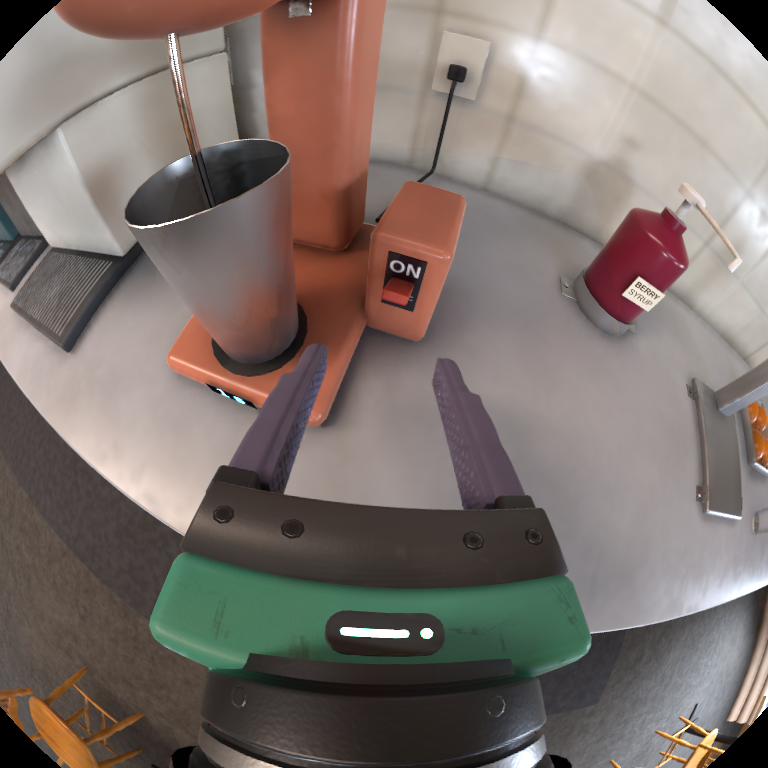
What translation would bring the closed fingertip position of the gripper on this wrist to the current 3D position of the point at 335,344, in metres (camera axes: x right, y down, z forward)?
(-0.039, -0.022, 0.081)

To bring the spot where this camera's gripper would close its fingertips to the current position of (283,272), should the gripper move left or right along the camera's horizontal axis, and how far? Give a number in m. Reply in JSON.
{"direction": "left", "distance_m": 0.059}

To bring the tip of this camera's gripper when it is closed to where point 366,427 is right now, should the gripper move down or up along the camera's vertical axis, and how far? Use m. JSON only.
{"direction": "down", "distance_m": 0.047}

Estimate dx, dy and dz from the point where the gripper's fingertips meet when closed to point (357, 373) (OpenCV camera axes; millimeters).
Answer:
(-22, 2, 100)

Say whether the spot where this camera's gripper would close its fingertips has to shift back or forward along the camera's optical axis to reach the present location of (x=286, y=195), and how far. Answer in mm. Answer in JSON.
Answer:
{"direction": "back", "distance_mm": 39}

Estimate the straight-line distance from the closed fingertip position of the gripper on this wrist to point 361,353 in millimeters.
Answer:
112

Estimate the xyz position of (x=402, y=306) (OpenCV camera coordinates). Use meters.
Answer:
(0.015, -0.063, 0.241)

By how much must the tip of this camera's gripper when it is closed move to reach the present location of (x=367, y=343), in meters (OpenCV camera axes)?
(-0.014, -0.027, 0.114)

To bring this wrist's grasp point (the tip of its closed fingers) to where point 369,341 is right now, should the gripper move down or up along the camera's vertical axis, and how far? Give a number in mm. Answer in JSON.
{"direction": "up", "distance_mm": 29}

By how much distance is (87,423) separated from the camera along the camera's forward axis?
0.211m

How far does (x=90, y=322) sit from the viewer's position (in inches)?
10.26

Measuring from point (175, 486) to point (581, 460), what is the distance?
0.380 meters

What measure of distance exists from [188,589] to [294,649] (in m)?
0.021

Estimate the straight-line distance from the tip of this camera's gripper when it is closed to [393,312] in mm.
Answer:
100

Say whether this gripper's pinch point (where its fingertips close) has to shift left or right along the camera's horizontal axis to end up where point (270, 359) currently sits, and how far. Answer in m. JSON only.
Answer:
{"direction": "left", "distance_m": 0.090}

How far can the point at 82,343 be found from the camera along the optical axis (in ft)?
0.811

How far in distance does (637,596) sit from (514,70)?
2.280 ft

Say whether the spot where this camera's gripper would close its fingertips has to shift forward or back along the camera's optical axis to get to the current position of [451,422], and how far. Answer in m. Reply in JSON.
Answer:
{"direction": "back", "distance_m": 0.044}

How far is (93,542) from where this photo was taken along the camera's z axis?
77.9 centimetres

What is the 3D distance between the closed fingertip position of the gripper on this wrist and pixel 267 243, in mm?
90
